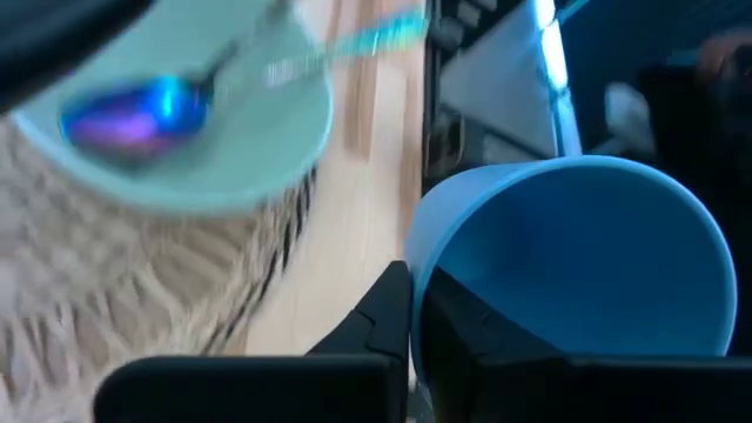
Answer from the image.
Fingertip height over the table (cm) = 16
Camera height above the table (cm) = 25
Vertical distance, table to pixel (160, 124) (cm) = 5
